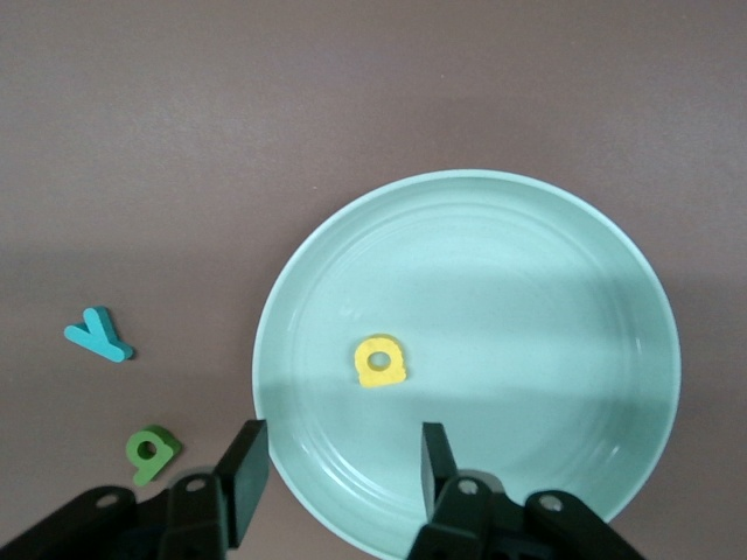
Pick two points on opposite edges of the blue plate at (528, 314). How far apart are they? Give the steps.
True size ≈ 19.4 cm
Edges: (255, 396), (672, 317)
Apparent size = √((672 - 255)² + (396 - 317)²) = 424 px
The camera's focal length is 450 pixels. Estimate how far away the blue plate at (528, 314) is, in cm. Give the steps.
Depth = focal length · true size / apparent size = 450 · 19.4 / 424 = 20.6 cm
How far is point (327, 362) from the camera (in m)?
0.23
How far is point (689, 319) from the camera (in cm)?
22.5
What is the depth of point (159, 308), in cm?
24.1
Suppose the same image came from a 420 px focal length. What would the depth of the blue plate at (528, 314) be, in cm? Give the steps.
Depth = focal length · true size / apparent size = 420 · 19.4 / 424 = 19.2 cm
